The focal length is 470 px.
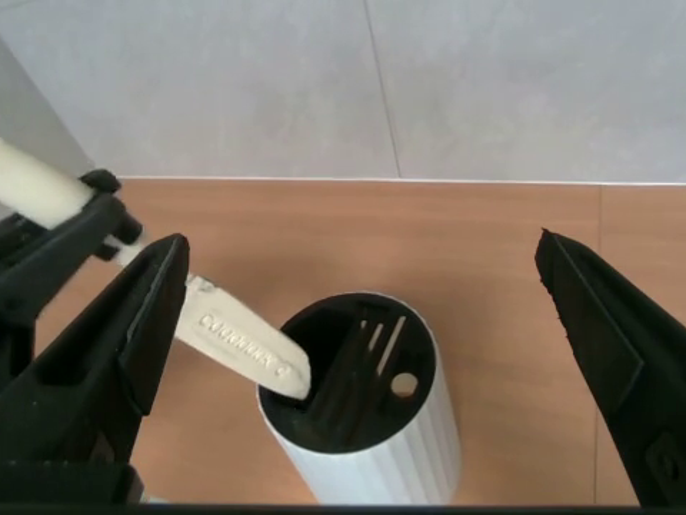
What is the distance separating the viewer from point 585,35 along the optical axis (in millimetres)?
554

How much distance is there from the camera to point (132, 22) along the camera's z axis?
2.494 ft

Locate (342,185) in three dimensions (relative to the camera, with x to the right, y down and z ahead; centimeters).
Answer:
(-0.3, -13.3, 86.8)

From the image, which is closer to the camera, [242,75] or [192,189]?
[242,75]

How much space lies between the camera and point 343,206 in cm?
83.7

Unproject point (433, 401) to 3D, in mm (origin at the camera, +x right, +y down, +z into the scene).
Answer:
(68, 108, 351)

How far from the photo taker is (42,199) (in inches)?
9.23

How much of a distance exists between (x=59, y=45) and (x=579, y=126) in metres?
0.908

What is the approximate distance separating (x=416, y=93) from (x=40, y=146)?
31.42 inches

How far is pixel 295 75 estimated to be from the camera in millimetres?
732

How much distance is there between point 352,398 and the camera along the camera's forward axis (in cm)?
35.7

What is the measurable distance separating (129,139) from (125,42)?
9.66 inches

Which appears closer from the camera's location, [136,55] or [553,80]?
[553,80]

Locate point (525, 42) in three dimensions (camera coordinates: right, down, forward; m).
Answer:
(0.226, -0.267, 0.582)

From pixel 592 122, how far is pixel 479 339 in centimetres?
32.9

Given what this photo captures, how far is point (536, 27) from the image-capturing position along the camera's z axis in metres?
0.566

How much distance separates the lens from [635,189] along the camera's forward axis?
0.677m

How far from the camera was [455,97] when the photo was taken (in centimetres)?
67.0

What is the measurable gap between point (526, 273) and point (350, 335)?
36.4 centimetres

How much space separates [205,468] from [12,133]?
0.796m
